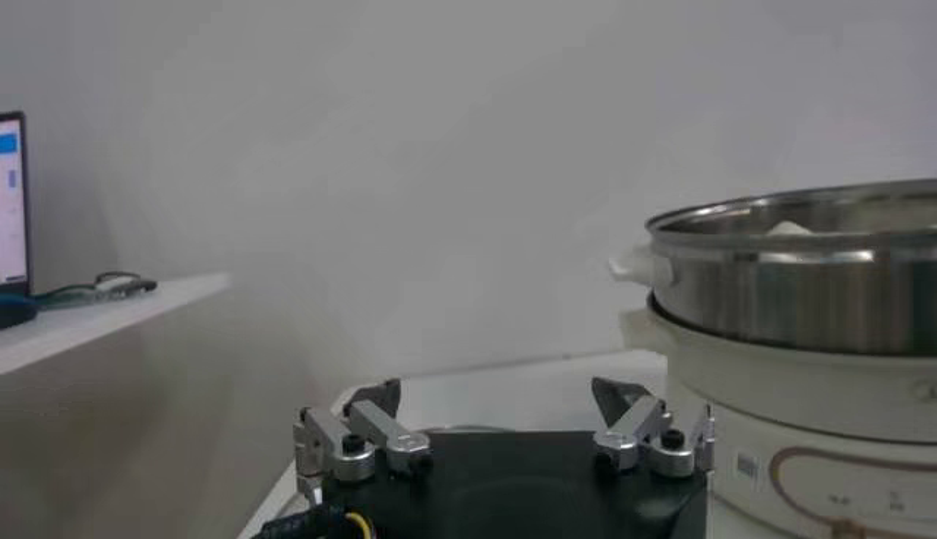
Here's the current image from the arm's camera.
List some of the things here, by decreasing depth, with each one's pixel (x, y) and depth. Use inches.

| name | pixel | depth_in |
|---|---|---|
| laptop | [15, 265] | 23.8 |
| white electric cooker | [805, 322] | 11.1 |
| stainless steel steamer pot | [848, 268] | 10.4 |

